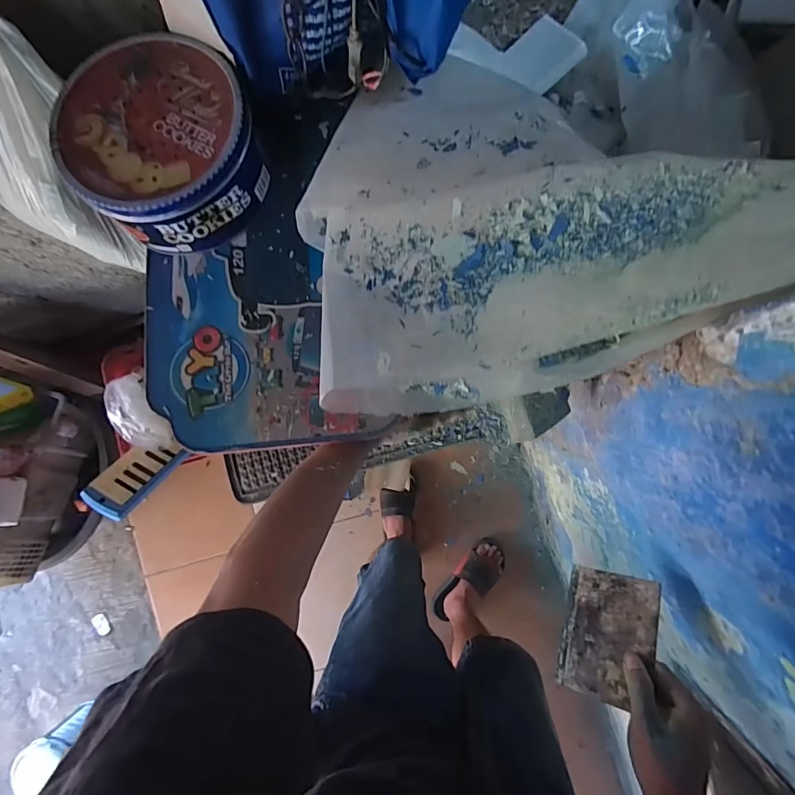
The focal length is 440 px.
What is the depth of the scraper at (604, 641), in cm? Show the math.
Edges: (625, 575), (605, 704)
Actual span: about 13.2 cm
Span in pixels = sqrt((625 - 605)^2 + (704 - 575)^2) = 131 px
Distance = focal length * actual span / span in pixels = 440 * 13.2 / 131 = 44.3 cm
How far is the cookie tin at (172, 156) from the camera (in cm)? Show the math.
Edges: (50, 148), (259, 149)
Actual span: about 21.2 cm
Span in pixels = sqrt((259 - 50)^2 + (149 - 148)^2) = 209 px
Distance = focal length * actual span / span in pixels = 440 * 21.2 / 209 = 44.6 cm
